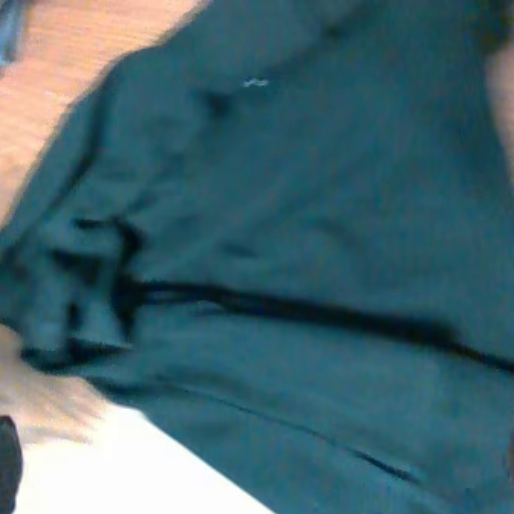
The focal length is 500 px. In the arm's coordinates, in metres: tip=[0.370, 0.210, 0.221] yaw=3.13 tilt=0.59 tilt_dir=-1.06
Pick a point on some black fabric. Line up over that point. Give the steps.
Black fabric: at (266, 266)
Spot straight below the gripper: (375, 354)
Gap right in the image ≈ -0.073 m
Gap up in the image ≈ 0.058 m
Image right, in the arm's axes = (cos(yaw), sin(yaw)) = (cos(3.13), sin(3.13)) = (-1.000, 0.012)
Image up, in the arm's axes = (-sin(yaw), cos(yaw)) = (-0.012, -1.000)
Move = gap right × image right + gap up × image up = -0.073 × (-1.000, 0.012) + 0.058 × (-0.012, -1.000) = (0.072, -0.059) m
New position = tip + move = (0.370, 0.210) + (0.072, -0.059) = (0.442, 0.151) m
Distance to move = √(0.072² + (-0.059)²) = 0.093 m
Lined up before the move (within 0.02 m)? 0.093 ≥ 0.02, so no
